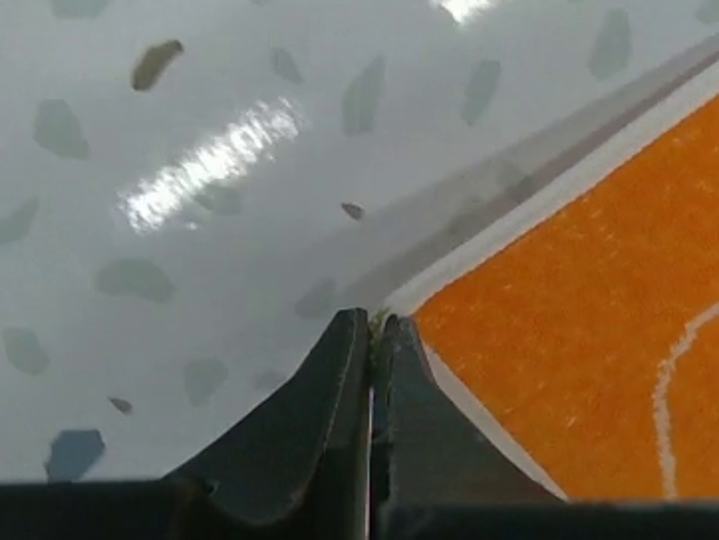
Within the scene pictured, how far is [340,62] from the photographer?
0.548ft

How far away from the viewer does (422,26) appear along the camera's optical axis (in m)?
0.16

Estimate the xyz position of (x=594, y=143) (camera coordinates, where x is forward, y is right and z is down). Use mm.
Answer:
(169, 53, -28)

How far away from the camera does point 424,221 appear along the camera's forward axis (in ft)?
0.58

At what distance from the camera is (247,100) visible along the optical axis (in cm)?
17.0

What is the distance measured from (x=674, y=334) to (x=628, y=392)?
0.68 inches

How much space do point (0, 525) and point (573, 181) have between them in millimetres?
153

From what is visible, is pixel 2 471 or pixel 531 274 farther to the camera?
pixel 2 471

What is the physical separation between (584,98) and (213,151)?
0.08 m

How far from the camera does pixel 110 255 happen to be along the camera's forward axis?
0.594ft

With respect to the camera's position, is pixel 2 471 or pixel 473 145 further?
pixel 2 471

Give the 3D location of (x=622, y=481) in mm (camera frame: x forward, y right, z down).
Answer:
(189, 64, 51)

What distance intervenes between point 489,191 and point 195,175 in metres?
0.07

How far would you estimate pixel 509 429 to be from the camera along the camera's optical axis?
0.18 metres

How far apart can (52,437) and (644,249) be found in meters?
0.15

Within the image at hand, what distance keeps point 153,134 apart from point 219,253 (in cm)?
3.0

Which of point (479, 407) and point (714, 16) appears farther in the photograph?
point (479, 407)

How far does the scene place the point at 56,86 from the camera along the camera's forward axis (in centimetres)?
17.1

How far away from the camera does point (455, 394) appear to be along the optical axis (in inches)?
7.19

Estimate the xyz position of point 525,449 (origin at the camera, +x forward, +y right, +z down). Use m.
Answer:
(0.187, 0.040, 0.043)

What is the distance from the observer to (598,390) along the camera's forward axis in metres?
0.18
